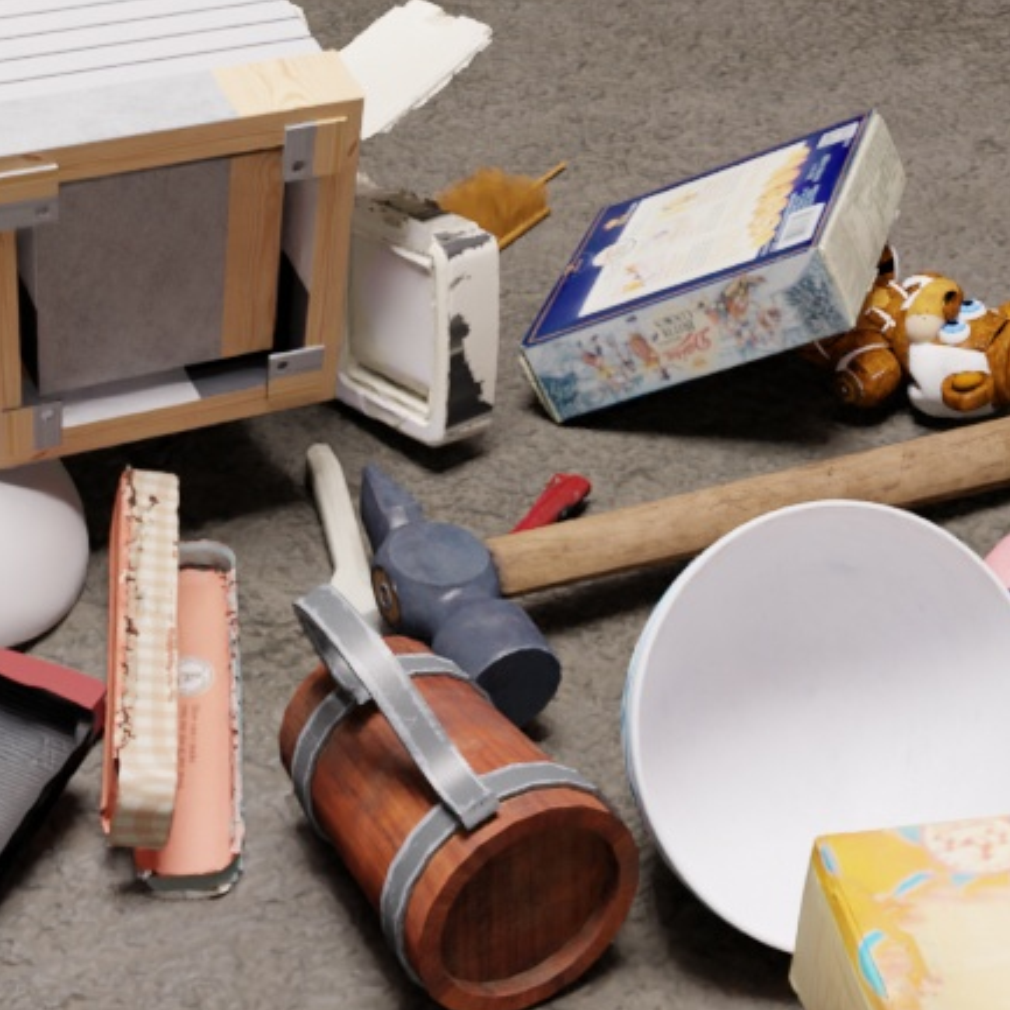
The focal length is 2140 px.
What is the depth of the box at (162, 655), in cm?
77.0
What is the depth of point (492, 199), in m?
1.08
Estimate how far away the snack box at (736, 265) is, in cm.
94.5
